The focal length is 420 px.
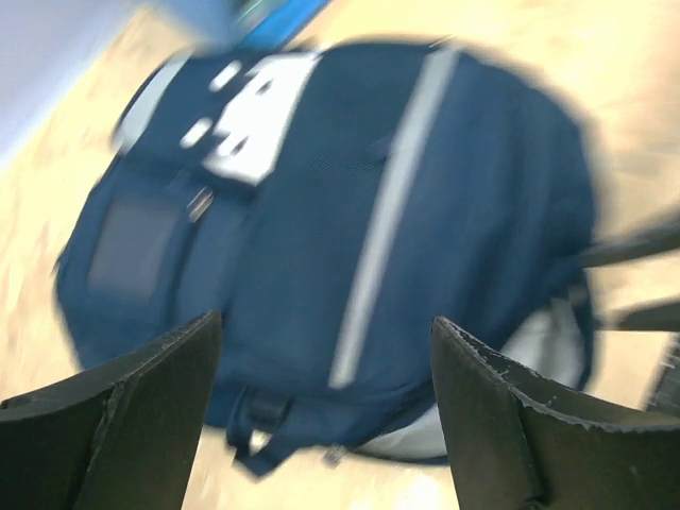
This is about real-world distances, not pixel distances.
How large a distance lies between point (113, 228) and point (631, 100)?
547 millimetres

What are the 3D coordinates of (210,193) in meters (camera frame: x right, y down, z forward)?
(-0.105, -0.054, 0.352)

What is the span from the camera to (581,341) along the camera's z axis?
0.331 meters

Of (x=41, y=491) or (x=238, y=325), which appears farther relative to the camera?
(x=238, y=325)

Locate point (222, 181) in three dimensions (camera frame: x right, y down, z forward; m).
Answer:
(-0.095, -0.064, 0.350)

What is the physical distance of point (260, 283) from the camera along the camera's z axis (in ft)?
0.996

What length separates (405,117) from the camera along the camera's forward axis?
0.277 m

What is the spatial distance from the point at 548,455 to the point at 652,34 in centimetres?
60.1

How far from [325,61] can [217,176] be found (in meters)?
0.124

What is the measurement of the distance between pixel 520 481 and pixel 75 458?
7.6cm

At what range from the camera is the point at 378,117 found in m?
0.286

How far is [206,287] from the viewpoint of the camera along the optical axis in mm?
338

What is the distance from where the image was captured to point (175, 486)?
117mm

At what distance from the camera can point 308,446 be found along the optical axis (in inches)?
13.40

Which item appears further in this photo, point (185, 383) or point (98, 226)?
point (98, 226)

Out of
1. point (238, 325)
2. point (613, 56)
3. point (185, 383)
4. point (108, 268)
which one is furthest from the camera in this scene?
point (613, 56)

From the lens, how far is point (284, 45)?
0.515m
